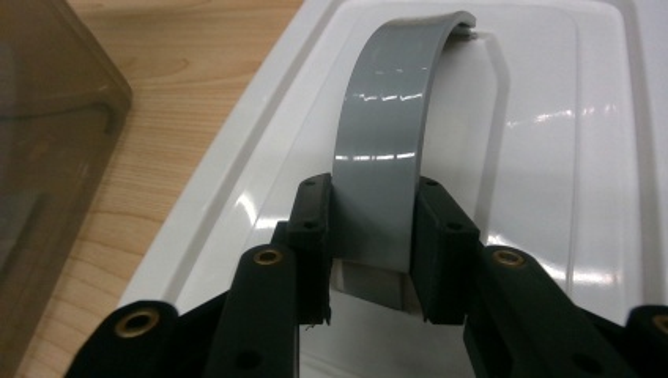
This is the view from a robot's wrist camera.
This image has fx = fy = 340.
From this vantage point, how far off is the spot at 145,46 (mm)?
about 218mm

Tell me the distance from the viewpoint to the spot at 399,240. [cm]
about 8.5cm

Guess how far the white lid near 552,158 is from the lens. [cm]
about 12.5cm

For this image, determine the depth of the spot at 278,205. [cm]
about 13.7cm

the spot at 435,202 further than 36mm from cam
yes

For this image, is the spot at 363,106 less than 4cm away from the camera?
no

